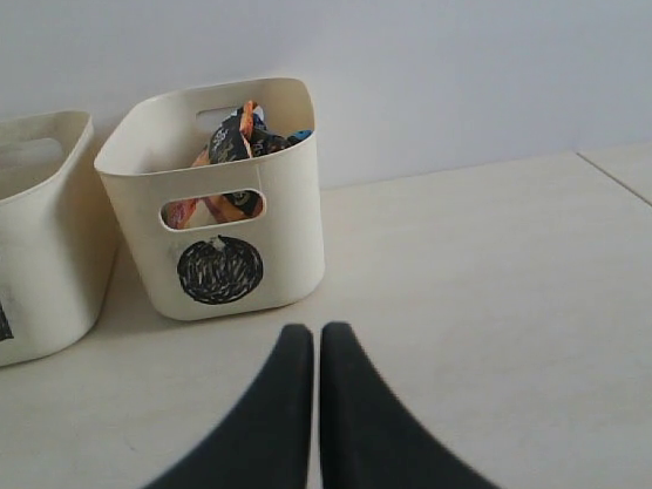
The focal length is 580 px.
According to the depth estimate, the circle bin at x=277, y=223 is 18 in from the camera.
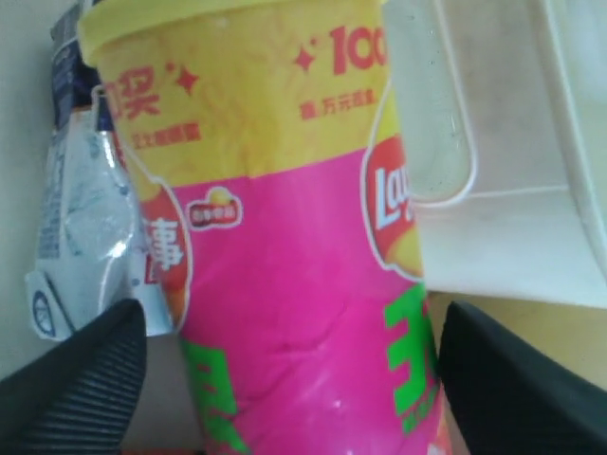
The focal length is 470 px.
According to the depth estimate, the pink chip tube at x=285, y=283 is 4 in from the camera.
